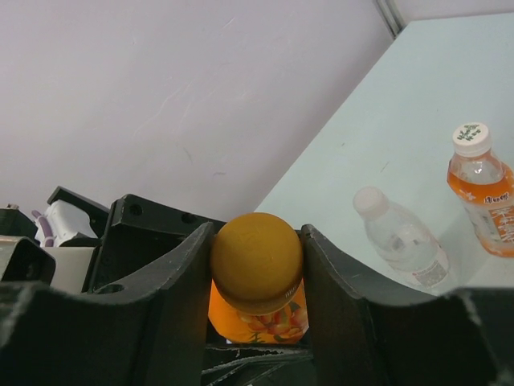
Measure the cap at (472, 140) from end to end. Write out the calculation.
Real span ≈ 3.2 cm
Edges: (472, 122), (472, 156)
Span in pixels = 156 - 122 = 34 px
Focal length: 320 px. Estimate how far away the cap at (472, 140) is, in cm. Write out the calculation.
Distance = focal length · real span / span in pixels = 320 · 3.2 / 34 = 30.1 cm
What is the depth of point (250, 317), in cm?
14.3
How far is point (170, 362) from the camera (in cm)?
7.7
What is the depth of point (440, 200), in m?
0.50
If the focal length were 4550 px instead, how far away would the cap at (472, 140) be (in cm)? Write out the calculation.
Distance = focal length · real span / span in pixels = 4550 · 3.2 / 34 = 428.2 cm
